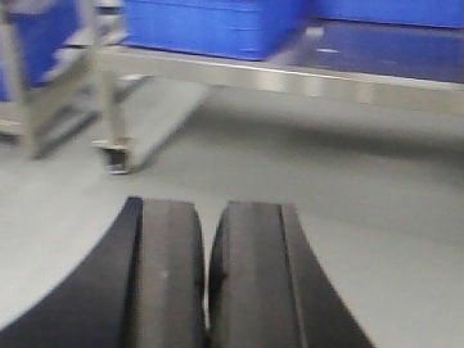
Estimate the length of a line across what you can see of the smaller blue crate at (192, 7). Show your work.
Real size ≈ 51.7 cm
Endpoints: (124, 3), (303, 14)
Size in pixels = √((303 - 124)² + (14 - 3)²) = 179 px
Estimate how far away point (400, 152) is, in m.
1.858
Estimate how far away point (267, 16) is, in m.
1.604
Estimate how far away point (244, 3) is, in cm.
156.2
